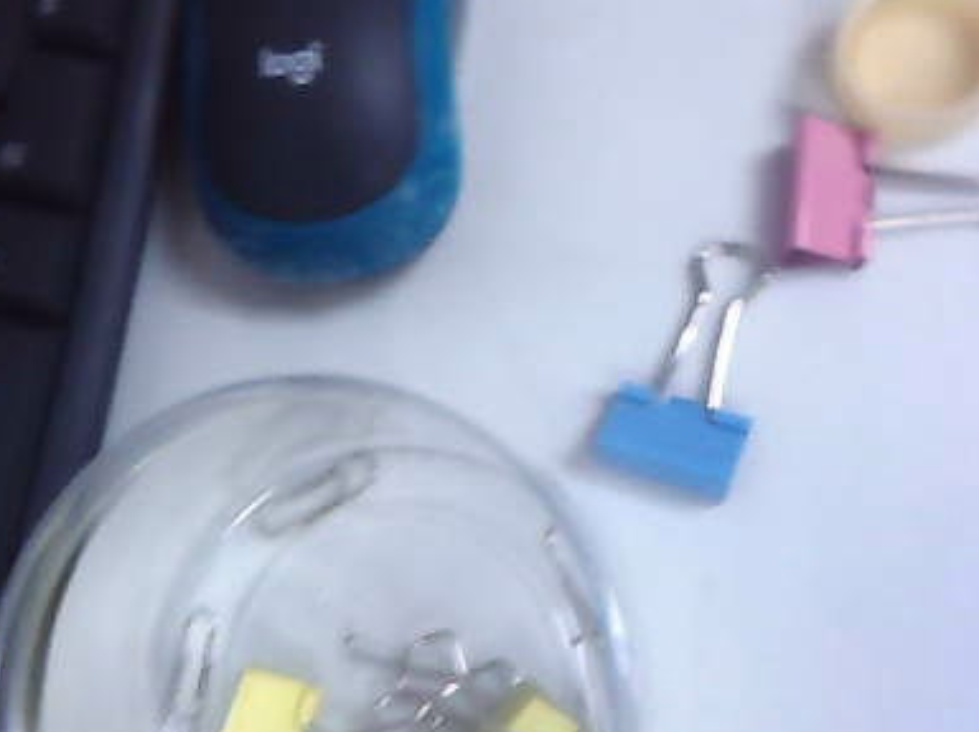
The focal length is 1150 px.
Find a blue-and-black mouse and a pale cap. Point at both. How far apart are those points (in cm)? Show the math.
Blue-and-black mouse: at (326, 62), depth ~ 21.0 cm
Pale cap: at (929, 47), depth ~ 21.5 cm
Gap across the image ~ 11.1 cm
Depth gap = 21.5 - 21.0 = 0.5 cm
Straight-line distance = sqrt(gap across the image**2 + depth gap**2) = sqrt(11.1**2 + 0.5**2) = 11.1 cm
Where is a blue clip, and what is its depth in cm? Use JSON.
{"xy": [675, 435], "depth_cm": 21.4}
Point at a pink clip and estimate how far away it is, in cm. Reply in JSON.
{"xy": [822, 191], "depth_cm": 21.3}
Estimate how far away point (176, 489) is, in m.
0.24
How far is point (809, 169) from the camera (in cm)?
21.3
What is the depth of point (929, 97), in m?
0.21
